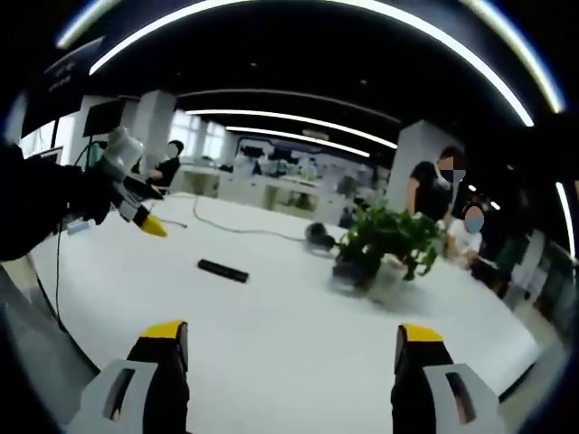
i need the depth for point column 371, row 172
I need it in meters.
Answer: about 3.595 m
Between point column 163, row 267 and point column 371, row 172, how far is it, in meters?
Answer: about 4.001 m
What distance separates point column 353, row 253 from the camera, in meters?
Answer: about 0.602 m
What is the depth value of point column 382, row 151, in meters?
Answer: about 3.447 m
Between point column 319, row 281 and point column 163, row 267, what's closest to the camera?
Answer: point column 163, row 267
